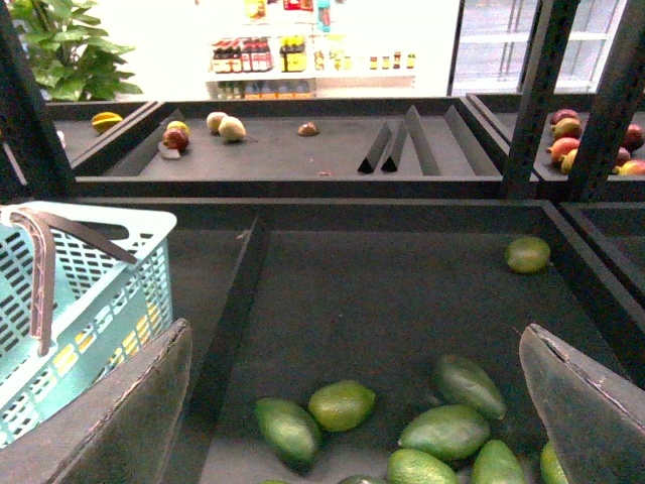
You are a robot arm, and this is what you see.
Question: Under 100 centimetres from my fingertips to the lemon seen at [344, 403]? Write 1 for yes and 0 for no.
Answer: 1

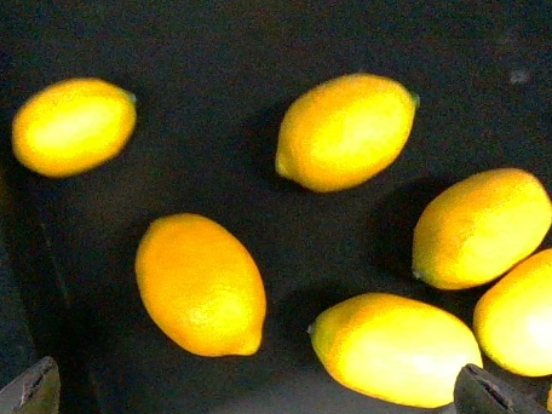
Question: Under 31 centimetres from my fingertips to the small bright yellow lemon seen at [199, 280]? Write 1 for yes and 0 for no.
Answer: 1

